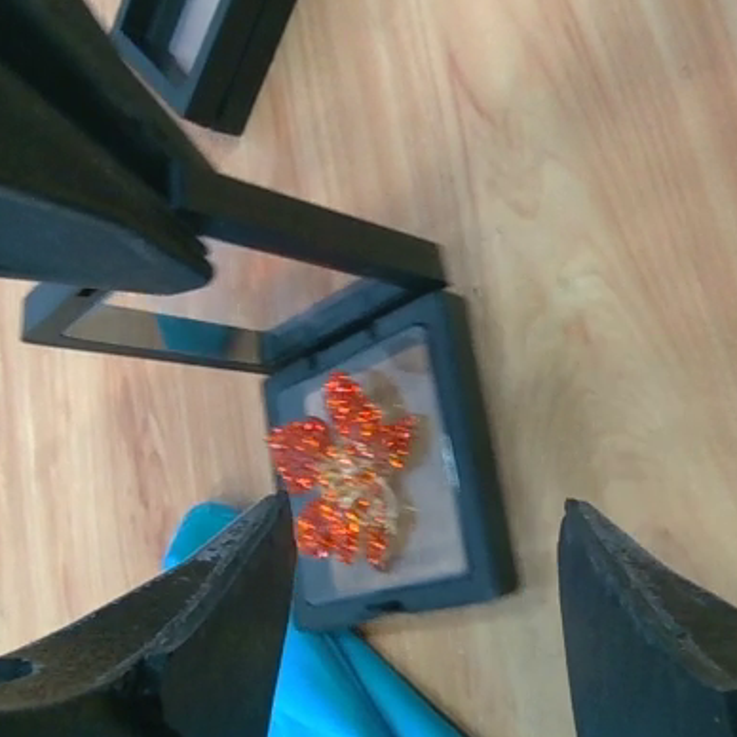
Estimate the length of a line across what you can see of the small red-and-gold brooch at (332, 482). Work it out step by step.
Physical size ≈ 4.4 cm
Edges: (319, 558), (352, 378)
Size in the image = √((352 − 319)² + (558 − 378)²) = 183 px
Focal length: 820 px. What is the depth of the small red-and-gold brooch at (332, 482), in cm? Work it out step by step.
Depth = focal length × physical size / size in the image = 820 × 4.4 / 183 = 19.7 cm
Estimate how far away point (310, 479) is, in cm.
20.2
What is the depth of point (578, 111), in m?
0.19
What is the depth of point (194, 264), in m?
0.14
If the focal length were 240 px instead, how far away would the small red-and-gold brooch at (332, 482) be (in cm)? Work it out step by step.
Depth = focal length × physical size / size in the image = 240 × 4.4 / 183 = 5.8 cm
